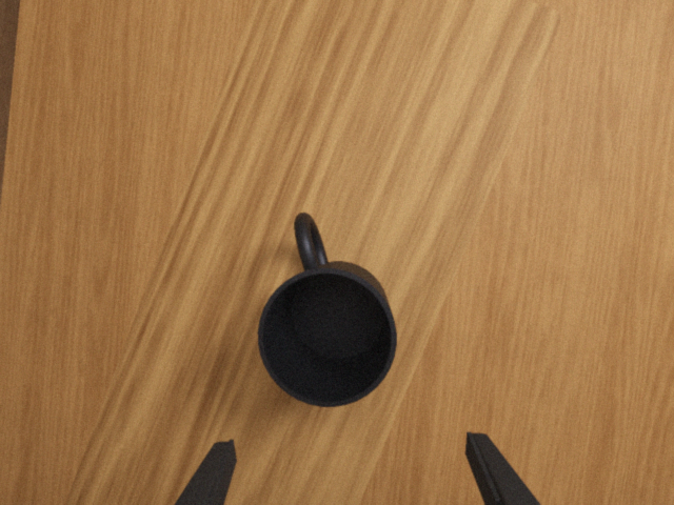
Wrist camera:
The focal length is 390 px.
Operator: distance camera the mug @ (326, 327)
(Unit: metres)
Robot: The mug @ (326, 327) sits about 0.301 metres away.
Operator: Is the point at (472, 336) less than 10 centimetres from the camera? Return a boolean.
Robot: False
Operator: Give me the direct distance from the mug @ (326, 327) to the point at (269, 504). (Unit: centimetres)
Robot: Just about 15.2 centimetres.
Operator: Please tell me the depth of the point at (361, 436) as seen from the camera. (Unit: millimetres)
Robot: About 305 millimetres from the camera.
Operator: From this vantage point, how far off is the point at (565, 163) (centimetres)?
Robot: That's 28.8 centimetres.
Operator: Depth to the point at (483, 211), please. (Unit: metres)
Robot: Approximately 0.294 metres.
